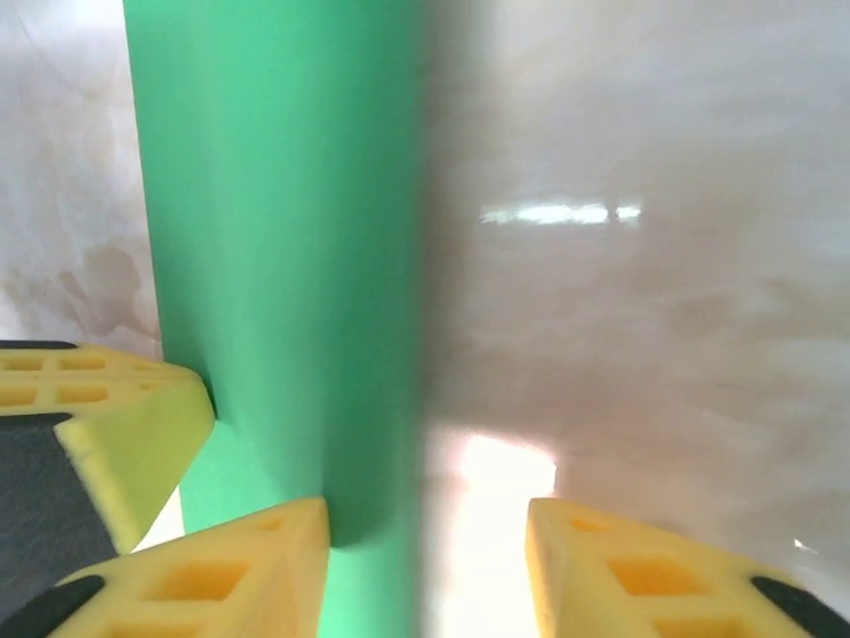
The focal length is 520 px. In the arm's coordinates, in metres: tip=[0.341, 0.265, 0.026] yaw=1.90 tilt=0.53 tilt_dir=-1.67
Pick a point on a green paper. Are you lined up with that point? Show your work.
Green paper: pixel (275, 105)
Spot straight below the gripper: (465, 479)
Error right in the picture ≈ -0.040 m
Error up in the picture ≈ 0.074 m
Picture right, in the arm's axes = (cos(yaw), sin(yaw)) = (cos(1.90), sin(1.90)) = (-0.323, 0.946)
Picture up, in the arm's axes = (-sin(yaw), cos(yaw)) = (-0.946, -0.323)
Move = error right × picture right + error up × picture up = -0.040 × (-0.323, 0.946) + 0.074 × (-0.946, -0.323) = (-0.057, -0.062) m
New position = tip + move = (0.341, 0.265) + (-0.057, -0.062) = (0.284, 0.203) m
Distance to move = √((-0.057)² + (-0.062)²) = 0.084 m
Lined up (within 0.02 m)? 0.084 ≥ 0.02, so no
